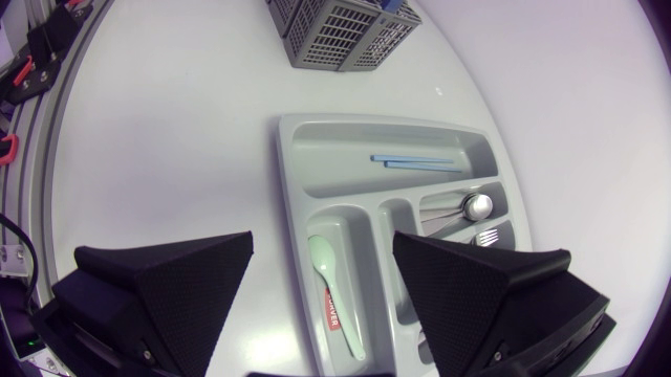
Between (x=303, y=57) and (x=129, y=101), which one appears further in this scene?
(x=303, y=57)

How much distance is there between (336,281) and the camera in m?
0.207

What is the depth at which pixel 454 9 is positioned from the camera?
55.9cm

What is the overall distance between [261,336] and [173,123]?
0.703ft

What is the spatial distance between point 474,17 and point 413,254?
31.57 inches

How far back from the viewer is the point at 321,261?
203mm

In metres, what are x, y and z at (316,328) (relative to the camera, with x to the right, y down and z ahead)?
(-0.008, 0.119, 0.160)

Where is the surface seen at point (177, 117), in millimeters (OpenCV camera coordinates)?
(-147, -58, 199)

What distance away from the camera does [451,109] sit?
426 millimetres

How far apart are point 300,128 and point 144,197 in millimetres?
158

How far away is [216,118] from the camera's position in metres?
0.216

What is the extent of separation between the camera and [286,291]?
0.191 metres

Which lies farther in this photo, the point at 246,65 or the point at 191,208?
the point at 246,65

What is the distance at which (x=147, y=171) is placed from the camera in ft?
0.561

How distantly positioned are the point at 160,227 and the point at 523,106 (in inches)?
30.49

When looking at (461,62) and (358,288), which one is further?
(461,62)

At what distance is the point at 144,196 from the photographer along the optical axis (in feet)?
0.537

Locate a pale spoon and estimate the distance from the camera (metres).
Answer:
(322, 254), 0.205 metres
